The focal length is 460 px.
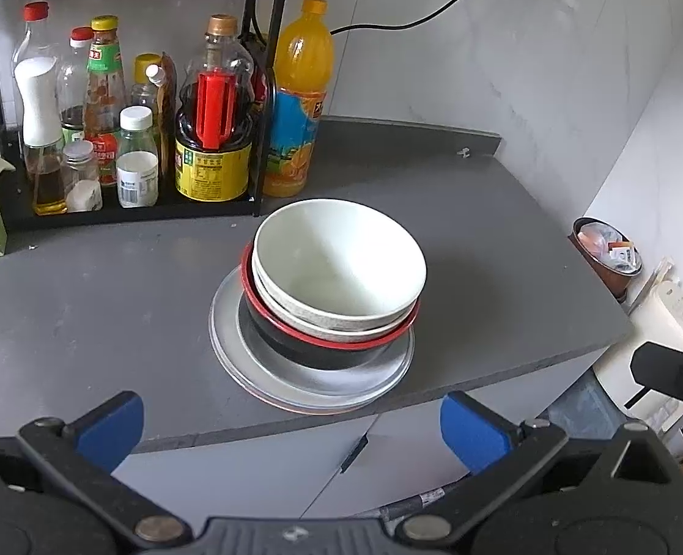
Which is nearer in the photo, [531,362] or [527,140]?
[531,362]

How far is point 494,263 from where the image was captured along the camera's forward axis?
27.11 inches

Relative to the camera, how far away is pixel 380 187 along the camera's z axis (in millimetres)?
751

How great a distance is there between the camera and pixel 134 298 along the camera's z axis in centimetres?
47.2

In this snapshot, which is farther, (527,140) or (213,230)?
(527,140)

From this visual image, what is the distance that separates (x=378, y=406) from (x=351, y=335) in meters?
0.148

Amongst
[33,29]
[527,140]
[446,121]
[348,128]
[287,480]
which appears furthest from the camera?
[527,140]

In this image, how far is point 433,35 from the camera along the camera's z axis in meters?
0.732

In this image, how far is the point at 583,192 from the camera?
1263mm

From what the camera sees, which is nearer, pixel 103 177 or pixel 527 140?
pixel 103 177

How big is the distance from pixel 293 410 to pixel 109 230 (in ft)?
1.123

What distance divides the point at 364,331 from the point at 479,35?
685 millimetres

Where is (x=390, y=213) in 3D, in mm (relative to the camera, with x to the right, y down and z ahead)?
(77, -100, 705)

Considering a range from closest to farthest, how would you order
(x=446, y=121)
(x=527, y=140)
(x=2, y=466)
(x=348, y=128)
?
1. (x=2, y=466)
2. (x=348, y=128)
3. (x=446, y=121)
4. (x=527, y=140)

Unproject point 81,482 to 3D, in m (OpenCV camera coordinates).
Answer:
(-0.044, 0.036, 0.063)

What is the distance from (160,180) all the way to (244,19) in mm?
275

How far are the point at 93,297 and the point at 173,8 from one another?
0.427 meters

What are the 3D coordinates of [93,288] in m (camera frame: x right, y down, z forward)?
(-0.281, 0.011, 0.463)

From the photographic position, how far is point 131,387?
1.304 ft

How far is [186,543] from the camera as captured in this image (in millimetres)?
55

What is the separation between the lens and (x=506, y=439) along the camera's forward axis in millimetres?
101

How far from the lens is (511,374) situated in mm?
562

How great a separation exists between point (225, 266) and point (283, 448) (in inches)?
8.95
